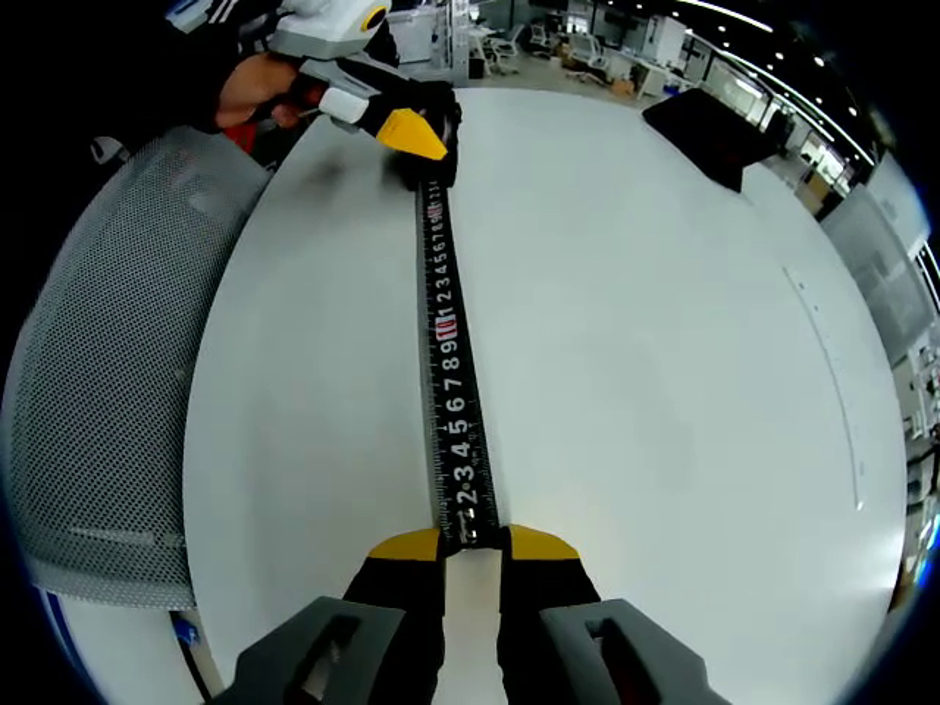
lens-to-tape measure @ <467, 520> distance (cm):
11.2
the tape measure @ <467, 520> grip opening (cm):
2.3
